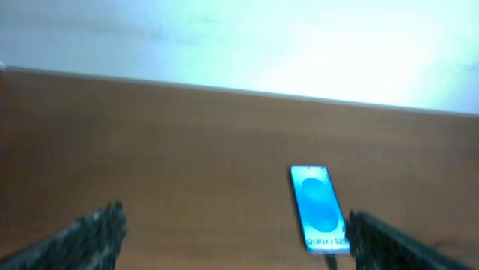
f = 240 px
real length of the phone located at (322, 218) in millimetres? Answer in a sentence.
Measured end to end, the phone located at (322, 218) is approximately 157 mm.
